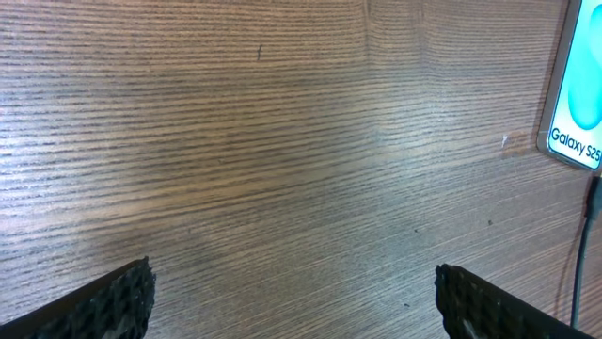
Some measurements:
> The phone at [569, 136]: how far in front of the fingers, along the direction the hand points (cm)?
Approx. 13.7cm.
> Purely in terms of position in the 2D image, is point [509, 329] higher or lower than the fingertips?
Lower.
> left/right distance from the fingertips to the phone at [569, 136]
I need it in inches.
Right: 7.7in.
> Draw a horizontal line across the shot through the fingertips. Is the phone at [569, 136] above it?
Yes.
